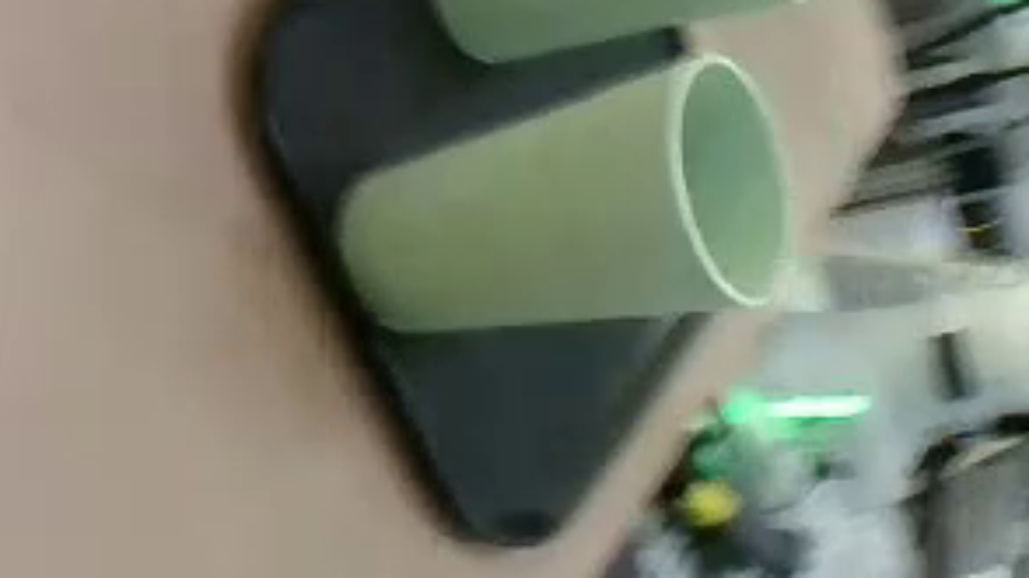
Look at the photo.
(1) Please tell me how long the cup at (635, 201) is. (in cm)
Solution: 16.6 cm.
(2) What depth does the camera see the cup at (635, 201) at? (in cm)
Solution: 39.6 cm.
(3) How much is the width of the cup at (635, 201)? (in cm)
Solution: 7.1 cm.
